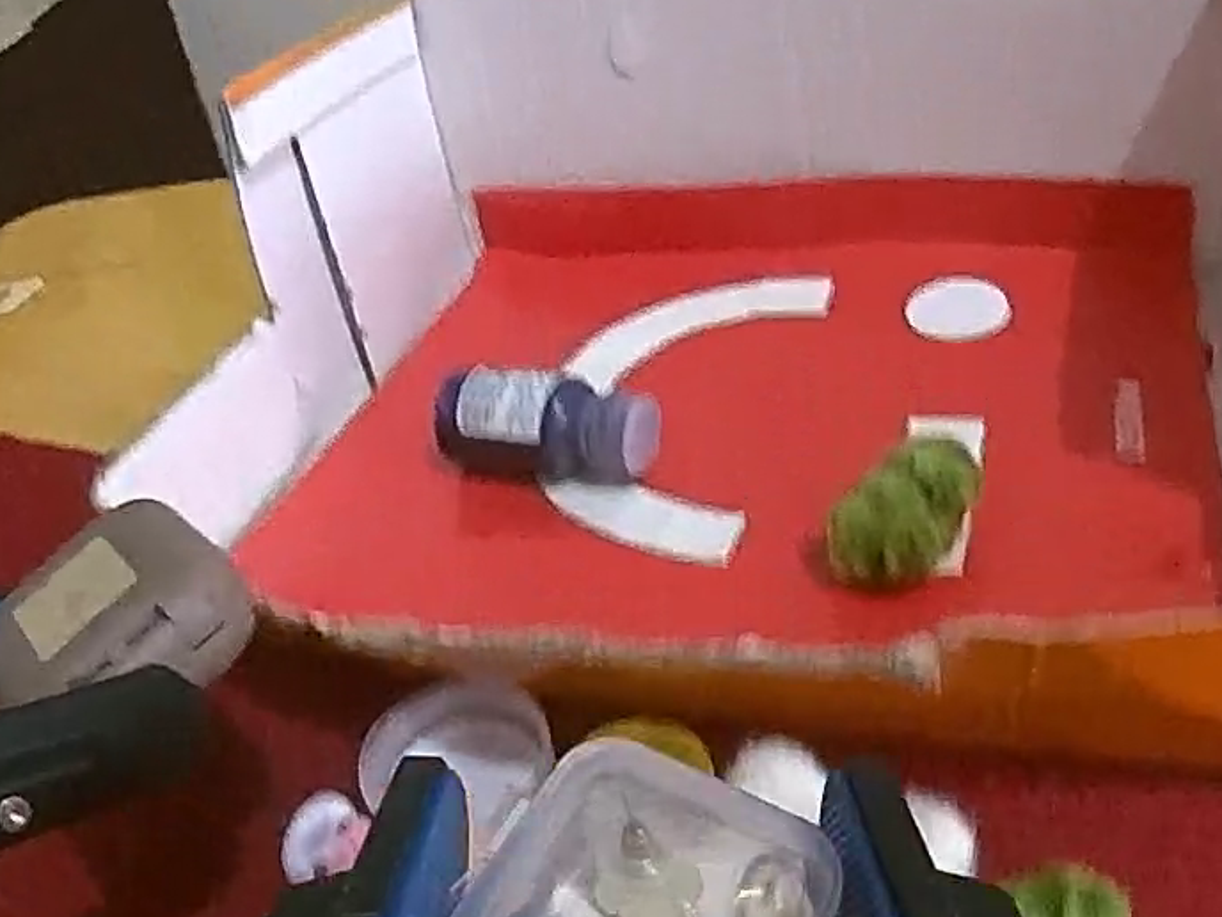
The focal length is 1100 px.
> If you cropped inward from the right edge of this photo, which would be cut off first, the green fuzzy ball or the dark blue bottle at (546, 418)?
Options: the green fuzzy ball | the dark blue bottle
the green fuzzy ball
> To pass between the dark blue bottle at (546, 418) and the green fuzzy ball without going around either, which side of the green fuzzy ball should the fingers skim past, right or left?
Options: right | left
left
